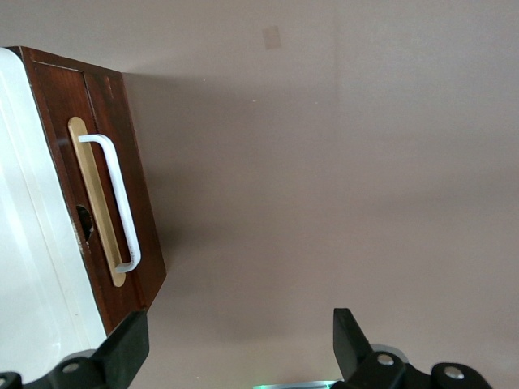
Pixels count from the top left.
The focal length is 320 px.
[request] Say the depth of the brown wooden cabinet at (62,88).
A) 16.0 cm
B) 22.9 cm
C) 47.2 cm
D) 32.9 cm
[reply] D
